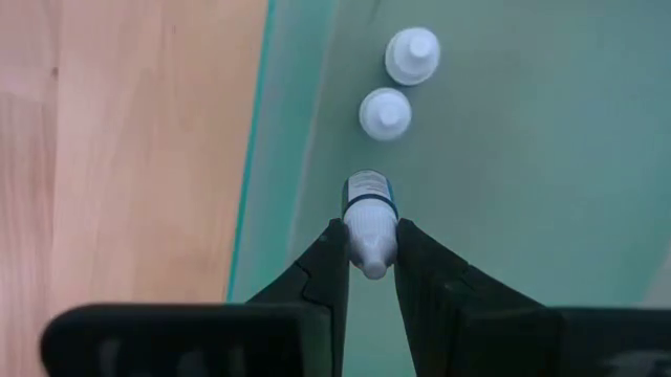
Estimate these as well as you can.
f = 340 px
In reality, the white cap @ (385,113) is 2 cm wide.
